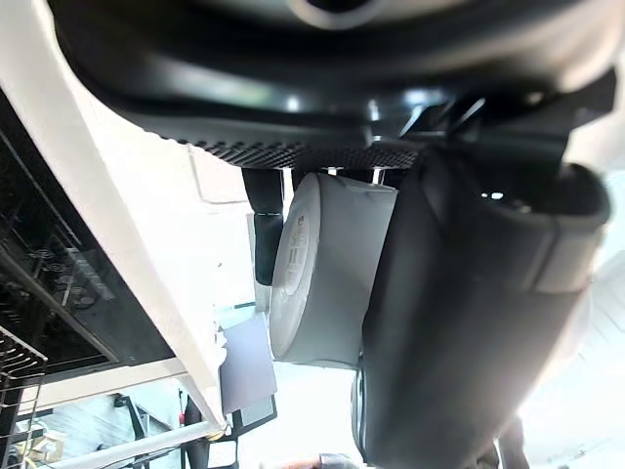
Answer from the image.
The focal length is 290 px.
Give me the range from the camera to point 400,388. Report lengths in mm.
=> 60 mm
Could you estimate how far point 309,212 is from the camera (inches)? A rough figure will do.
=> 3 in
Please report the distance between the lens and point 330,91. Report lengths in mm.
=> 45 mm
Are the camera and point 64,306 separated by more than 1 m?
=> no
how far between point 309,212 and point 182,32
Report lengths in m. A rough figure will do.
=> 0.05 m
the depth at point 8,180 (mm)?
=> 268 mm
